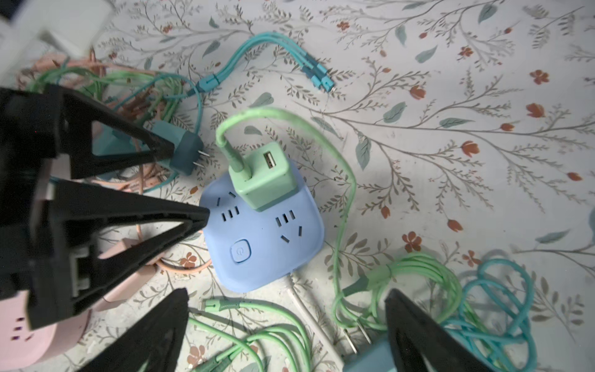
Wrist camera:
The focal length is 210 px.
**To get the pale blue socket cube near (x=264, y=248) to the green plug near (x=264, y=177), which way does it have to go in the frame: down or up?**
up

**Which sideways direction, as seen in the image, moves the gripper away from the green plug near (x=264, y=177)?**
right

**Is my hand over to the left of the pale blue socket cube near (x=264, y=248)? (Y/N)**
N

